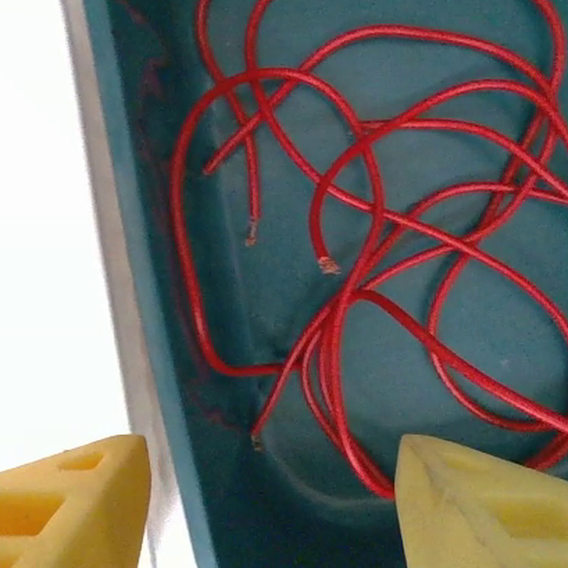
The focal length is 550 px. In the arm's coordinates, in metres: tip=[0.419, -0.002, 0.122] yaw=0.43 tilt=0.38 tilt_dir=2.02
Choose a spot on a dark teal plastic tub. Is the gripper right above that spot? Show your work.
Dark teal plastic tub: at (286, 528)
Going straight down, the gripper lands at: (275, 338)
Error right in the picture ~ 0.005 m
Error up in the picture ~ -0.064 m
Picture right, in the arm's axes = (cos(yaw), sin(yaw)) = (cos(0.43), sin(0.43)) = (0.909, 0.417)
Picture up, in the arm's axes = (-sin(yaw), cos(yaw)) = (-0.417, 0.909)
Move = error right * picture right + error up * picture up = 0.005 * (0.909, 0.417) + (-0.064) * (-0.417, 0.909) = (0.031, -0.056) m
Target = tip + move = (0.419, -0.002) + (0.031, -0.056) = (0.450, -0.058) m
Distance to move = sqrt(0.031**2 + (-0.056)**2) = 0.064 m
Lined up (within 0.02 m)? 0.064 >= 0.02, so no
